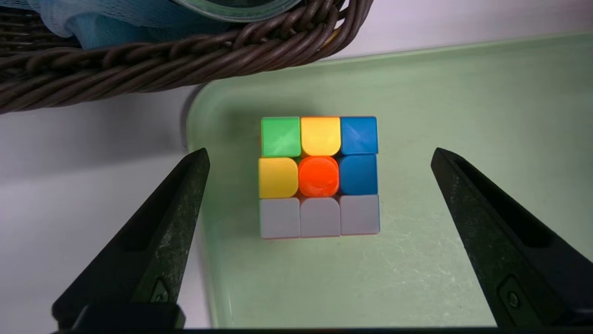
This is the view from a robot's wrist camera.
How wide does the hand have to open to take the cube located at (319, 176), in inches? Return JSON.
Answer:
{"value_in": 0.7}
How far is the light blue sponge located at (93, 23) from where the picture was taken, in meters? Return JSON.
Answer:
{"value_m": 0.123}
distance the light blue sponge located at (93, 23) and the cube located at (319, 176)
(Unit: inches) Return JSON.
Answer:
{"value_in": 4.6}
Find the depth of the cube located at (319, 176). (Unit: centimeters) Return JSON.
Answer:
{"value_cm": 13.9}
